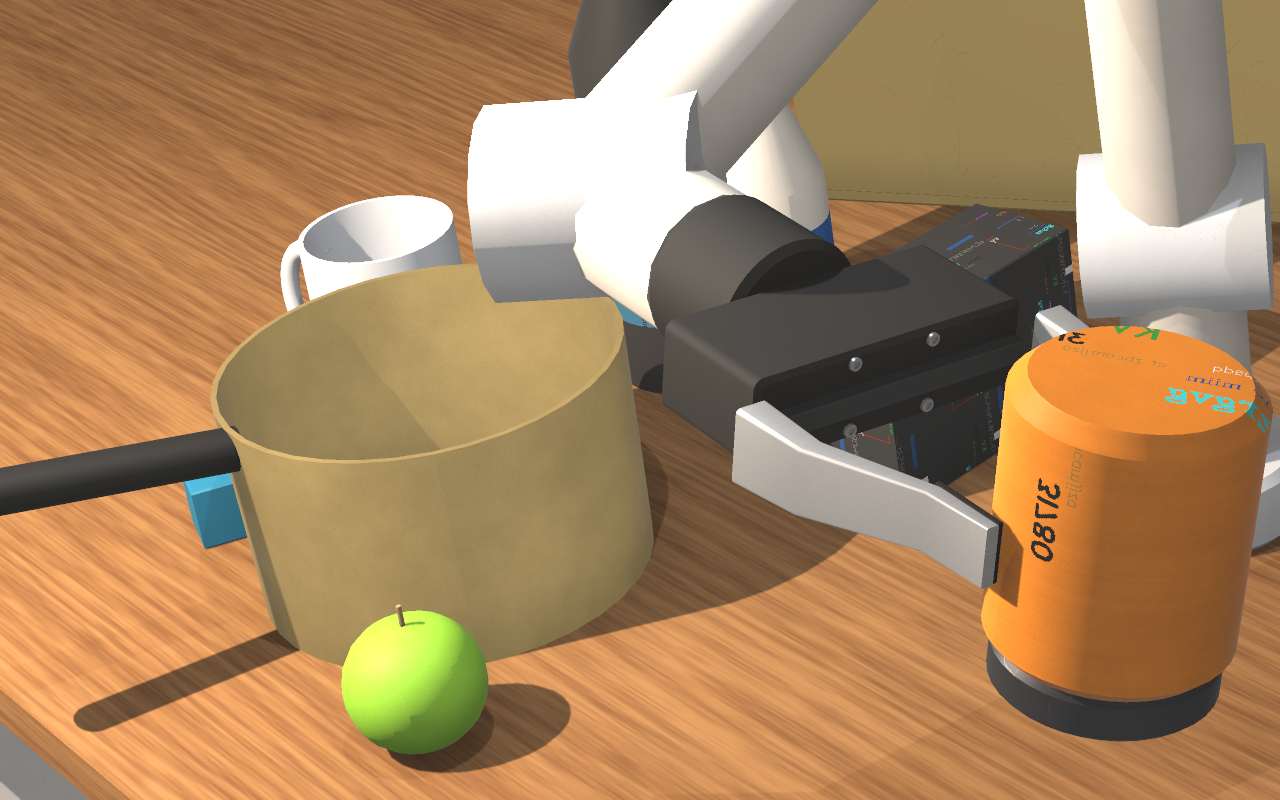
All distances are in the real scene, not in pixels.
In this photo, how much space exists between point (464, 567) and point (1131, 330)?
0.530m

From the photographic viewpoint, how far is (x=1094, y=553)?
3.182 feet

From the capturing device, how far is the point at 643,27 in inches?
63.78

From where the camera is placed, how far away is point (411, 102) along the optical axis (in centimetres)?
213.1

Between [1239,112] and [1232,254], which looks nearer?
[1232,254]

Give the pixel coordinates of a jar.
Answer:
(1123,529)

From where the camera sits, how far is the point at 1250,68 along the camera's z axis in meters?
1.718

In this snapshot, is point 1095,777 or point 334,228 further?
point 334,228

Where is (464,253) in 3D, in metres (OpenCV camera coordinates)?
(-0.104, -0.087, 1.908)

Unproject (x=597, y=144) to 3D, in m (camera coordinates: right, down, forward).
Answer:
(-0.016, -0.093, 1.175)

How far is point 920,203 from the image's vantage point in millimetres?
1868

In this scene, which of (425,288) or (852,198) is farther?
(852,198)

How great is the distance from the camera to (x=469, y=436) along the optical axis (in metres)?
1.662

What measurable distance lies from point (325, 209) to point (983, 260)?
1.828 feet

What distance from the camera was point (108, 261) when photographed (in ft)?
6.489

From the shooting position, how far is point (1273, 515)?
148.0cm

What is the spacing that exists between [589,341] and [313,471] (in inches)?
7.54

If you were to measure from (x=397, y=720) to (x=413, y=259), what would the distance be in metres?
0.322
